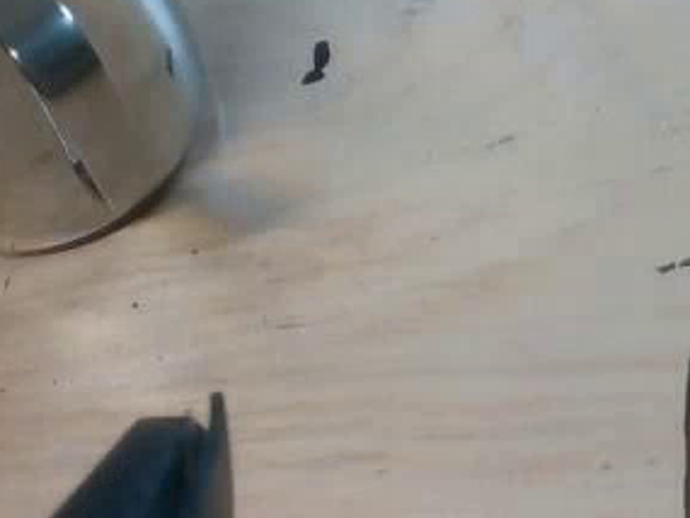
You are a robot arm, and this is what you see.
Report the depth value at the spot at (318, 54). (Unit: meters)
0.353 meters.

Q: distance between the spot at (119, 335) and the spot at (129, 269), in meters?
0.017 meters.

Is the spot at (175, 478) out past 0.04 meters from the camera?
Yes.

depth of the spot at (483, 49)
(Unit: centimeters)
34.2 centimeters.

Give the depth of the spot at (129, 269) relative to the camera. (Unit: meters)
0.330 meters.

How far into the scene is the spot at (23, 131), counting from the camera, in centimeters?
30.1 centimeters.

